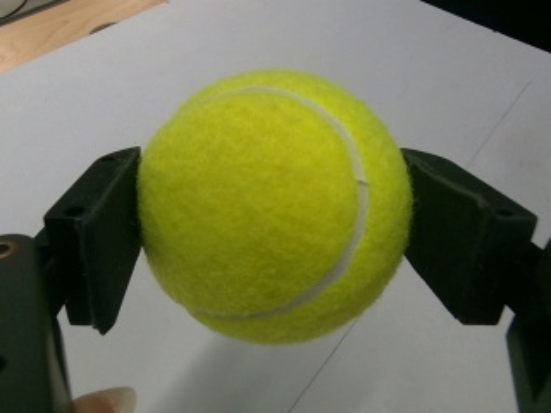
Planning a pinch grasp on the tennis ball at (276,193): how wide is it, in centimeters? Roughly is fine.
about 7 cm
